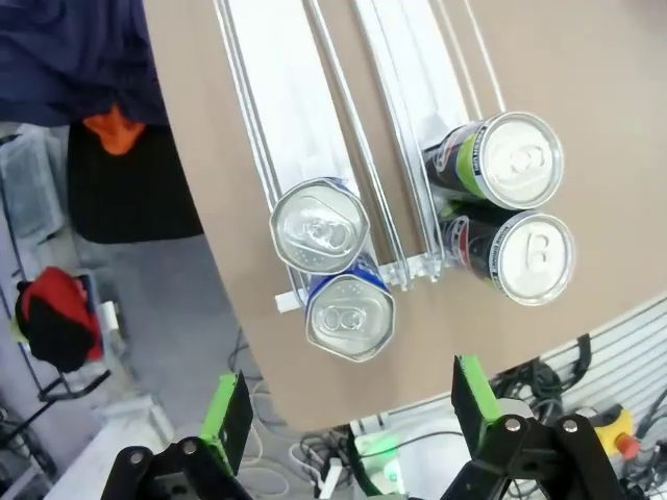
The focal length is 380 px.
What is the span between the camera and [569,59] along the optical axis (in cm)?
30.8

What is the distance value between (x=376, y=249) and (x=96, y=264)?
52.72 inches

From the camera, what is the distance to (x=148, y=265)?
1.269 m

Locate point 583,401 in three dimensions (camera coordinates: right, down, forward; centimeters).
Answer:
(43.8, 25.6, 53.2)

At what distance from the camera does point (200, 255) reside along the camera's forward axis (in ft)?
4.139

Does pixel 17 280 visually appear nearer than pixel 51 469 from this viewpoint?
Yes

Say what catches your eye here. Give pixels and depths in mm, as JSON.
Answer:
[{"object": "green-and-black can", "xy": [519, 159], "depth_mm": 186}, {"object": "end stopper bar", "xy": [417, 272], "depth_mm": 343}]

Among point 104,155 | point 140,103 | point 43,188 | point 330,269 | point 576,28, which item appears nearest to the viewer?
point 330,269

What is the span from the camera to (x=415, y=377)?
371 mm

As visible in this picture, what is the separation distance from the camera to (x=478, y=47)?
30.9 centimetres

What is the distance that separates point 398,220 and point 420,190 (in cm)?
3.4

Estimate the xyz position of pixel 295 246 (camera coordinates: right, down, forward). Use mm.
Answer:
(-21, -5, 200)

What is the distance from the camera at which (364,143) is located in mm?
326

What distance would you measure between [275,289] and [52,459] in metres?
2.205

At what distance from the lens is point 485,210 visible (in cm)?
23.8

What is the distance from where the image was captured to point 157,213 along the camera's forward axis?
843 millimetres

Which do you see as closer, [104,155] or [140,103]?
[140,103]

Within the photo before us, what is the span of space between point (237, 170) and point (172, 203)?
592mm
